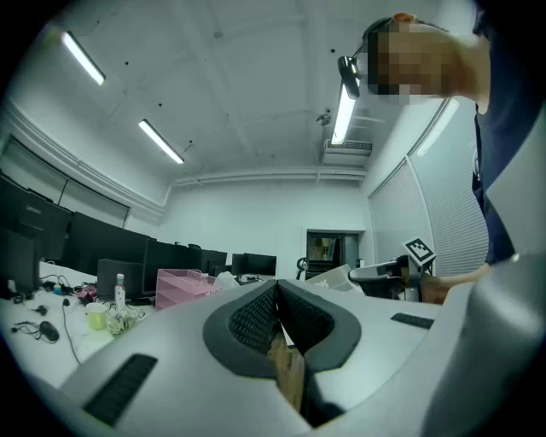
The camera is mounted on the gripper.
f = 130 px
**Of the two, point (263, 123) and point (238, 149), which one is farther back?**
point (238, 149)

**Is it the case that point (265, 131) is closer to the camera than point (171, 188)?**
yes

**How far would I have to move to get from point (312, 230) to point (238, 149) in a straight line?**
7.7 feet

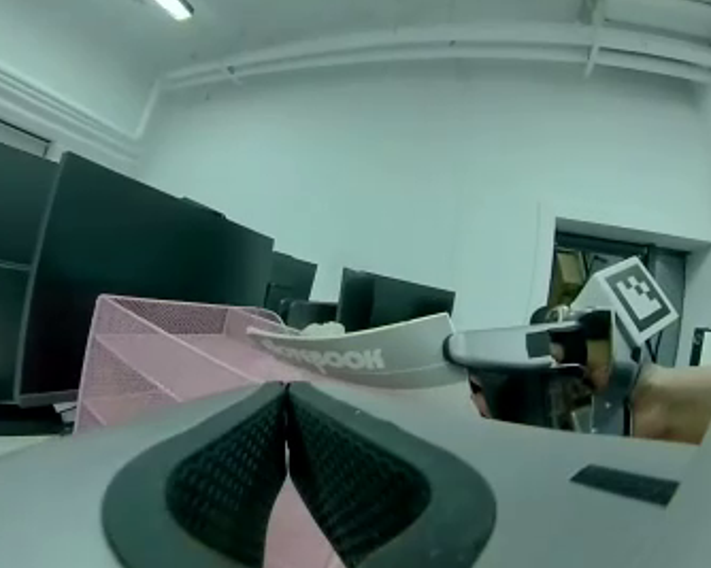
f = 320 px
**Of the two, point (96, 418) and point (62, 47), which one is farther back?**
point (62, 47)

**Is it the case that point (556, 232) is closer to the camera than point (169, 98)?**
yes

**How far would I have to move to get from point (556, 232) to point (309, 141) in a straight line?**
6.3 feet

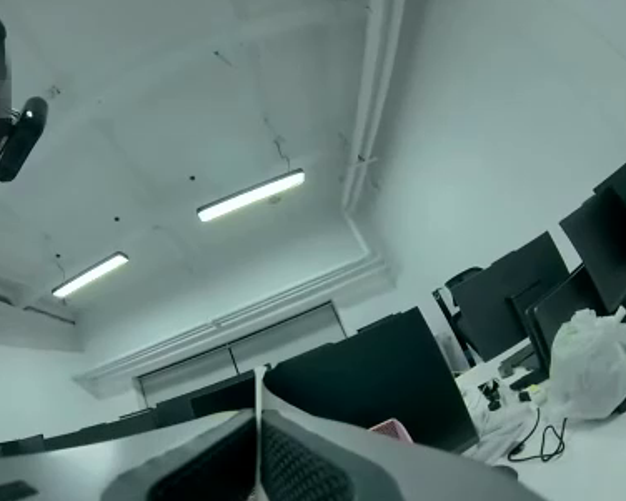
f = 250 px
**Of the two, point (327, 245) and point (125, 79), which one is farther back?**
point (327, 245)

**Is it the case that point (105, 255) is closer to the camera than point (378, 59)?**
no

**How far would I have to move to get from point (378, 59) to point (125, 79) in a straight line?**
6.2 feet

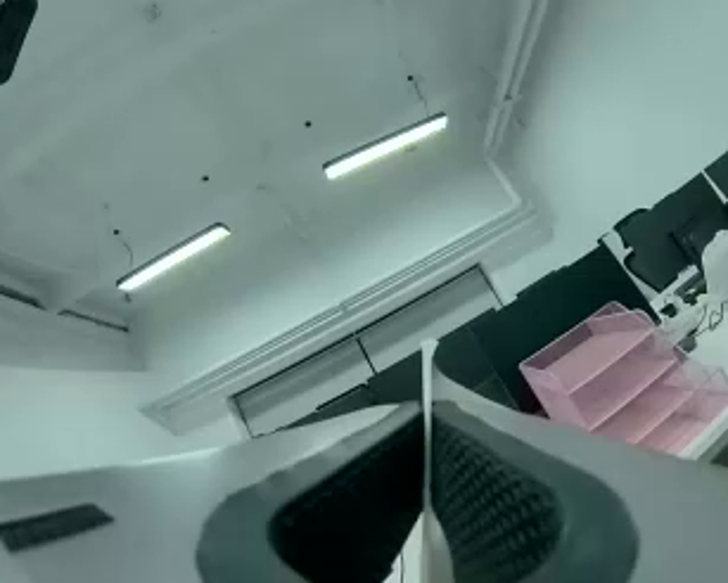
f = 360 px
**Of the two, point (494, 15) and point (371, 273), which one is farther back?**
point (371, 273)

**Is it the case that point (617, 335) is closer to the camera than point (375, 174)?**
yes

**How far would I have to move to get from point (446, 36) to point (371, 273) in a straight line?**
8.1 feet

